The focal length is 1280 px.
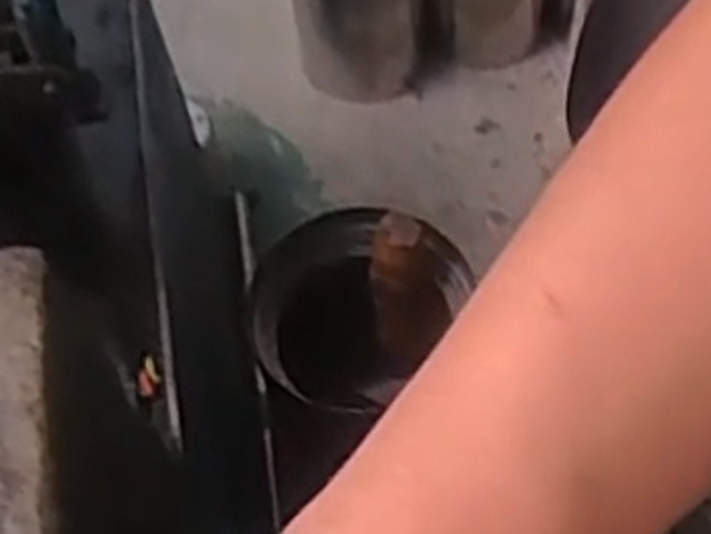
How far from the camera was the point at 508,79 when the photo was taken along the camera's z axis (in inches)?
37.74

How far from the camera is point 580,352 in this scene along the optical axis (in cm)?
27.1

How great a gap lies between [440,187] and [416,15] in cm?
12.0

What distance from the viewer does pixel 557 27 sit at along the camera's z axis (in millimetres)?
977

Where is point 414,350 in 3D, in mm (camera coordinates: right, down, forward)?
(33, 46, 710)

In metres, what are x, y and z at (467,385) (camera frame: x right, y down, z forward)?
(0.024, 0.026, 0.275)

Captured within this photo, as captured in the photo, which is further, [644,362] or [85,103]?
[85,103]

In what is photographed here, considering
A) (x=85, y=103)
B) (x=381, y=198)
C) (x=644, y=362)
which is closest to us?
(x=644, y=362)

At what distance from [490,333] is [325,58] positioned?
0.693 meters

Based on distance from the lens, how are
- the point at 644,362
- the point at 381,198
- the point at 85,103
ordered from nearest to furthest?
1. the point at 644,362
2. the point at 85,103
3. the point at 381,198

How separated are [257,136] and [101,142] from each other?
34.8 centimetres

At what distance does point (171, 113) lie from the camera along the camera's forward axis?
0.780 m

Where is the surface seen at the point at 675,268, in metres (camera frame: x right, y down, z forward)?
(0.068, 0.000, 0.270)

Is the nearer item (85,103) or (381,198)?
(85,103)

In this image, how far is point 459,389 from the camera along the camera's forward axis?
27.6 cm

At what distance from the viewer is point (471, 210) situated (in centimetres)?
90.0

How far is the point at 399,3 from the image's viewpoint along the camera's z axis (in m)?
0.895

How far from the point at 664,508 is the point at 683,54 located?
103 mm

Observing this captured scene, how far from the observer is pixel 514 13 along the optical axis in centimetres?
92.5

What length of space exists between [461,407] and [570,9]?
0.724m

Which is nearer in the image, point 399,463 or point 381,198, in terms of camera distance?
point 399,463

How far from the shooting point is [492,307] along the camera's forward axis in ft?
0.922
